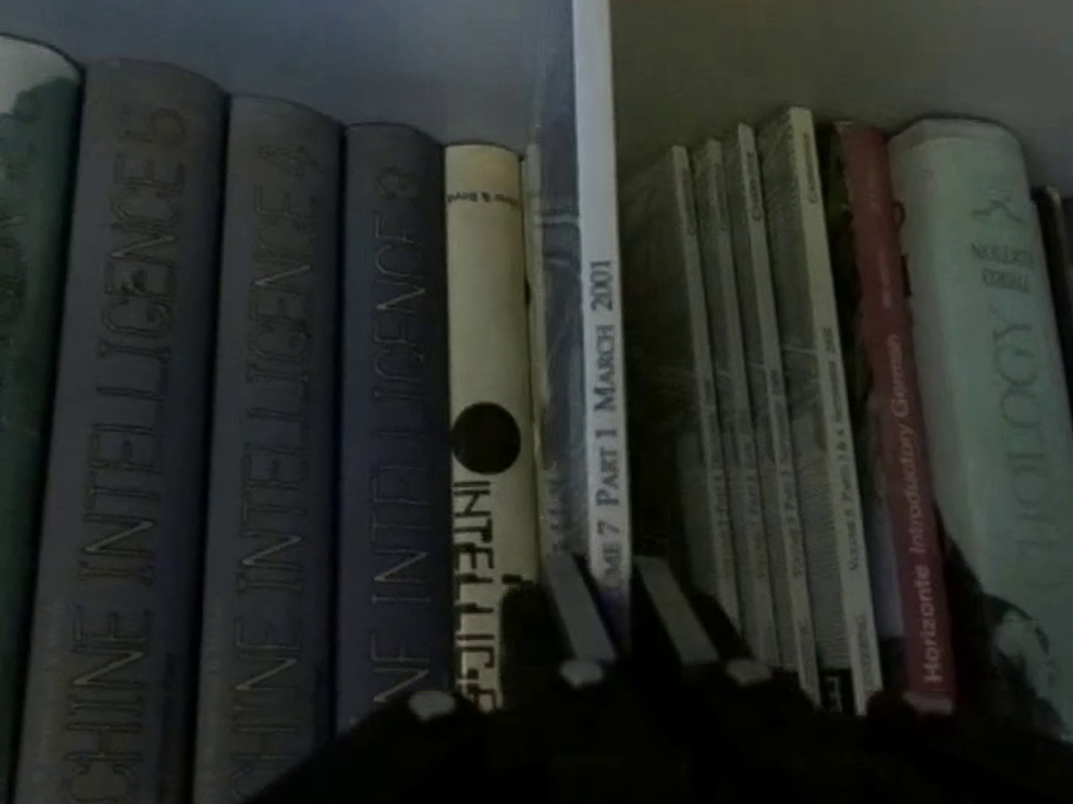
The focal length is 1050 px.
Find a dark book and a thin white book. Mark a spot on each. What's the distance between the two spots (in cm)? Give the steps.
Dark book: pixel (270, 493), depth: about 30.7 cm
Thin white book: pixel (787, 144), depth: about 32.4 cm
Offset in the image plane: about 19.1 cm
Depth offset = 32.4 - 30.7 = 1.7 cm
Straight-line distance = sqrt(offset in the image plane^2 + depth offset^2) = sqrt(19.1^2 + 1.7^2) = 19.2 cm
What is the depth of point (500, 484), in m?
0.33
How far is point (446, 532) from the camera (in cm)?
32.5
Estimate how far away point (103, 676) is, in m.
0.28
